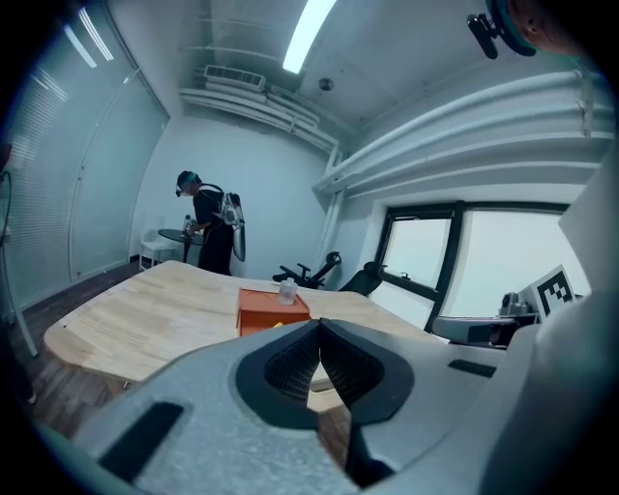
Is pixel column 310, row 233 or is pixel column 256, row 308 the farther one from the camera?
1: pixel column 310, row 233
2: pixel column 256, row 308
1
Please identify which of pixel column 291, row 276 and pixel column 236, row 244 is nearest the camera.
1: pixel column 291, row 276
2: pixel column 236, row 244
2
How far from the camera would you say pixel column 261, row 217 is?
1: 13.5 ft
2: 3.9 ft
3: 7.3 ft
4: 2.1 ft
3
